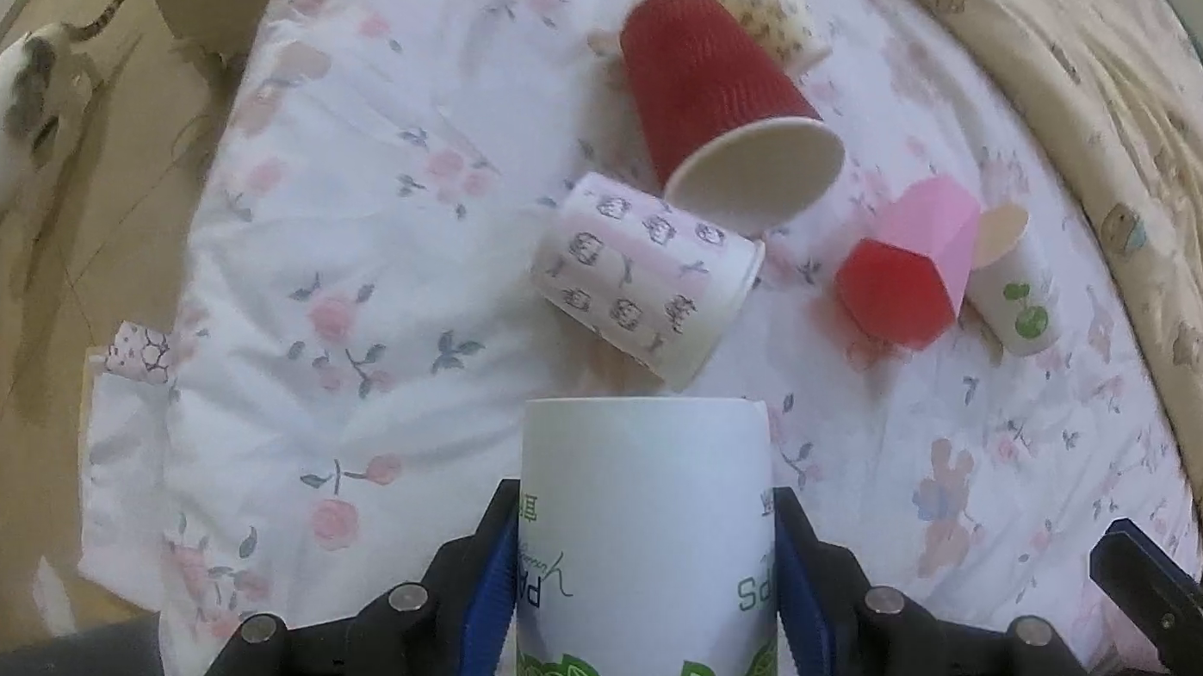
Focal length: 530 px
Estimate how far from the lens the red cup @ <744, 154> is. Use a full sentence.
From the lens, the red cup @ <744, 154> is about 199 millimeters away.
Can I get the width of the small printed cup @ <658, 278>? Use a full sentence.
From the image, the width of the small printed cup @ <658, 278> is estimated at 71 millimeters.
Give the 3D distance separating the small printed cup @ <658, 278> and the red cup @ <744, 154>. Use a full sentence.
The estimated distance from the red cup @ <744, 154> to the small printed cup @ <658, 278> is 69 millimeters.
